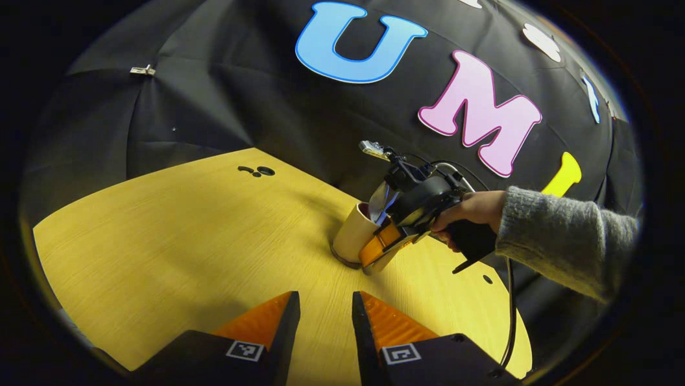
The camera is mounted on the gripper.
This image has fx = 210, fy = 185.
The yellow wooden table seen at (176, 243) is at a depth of 21.4cm.
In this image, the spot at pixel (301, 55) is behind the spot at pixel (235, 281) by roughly 22.1cm.
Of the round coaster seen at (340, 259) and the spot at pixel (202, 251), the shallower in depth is the spot at pixel (202, 251).
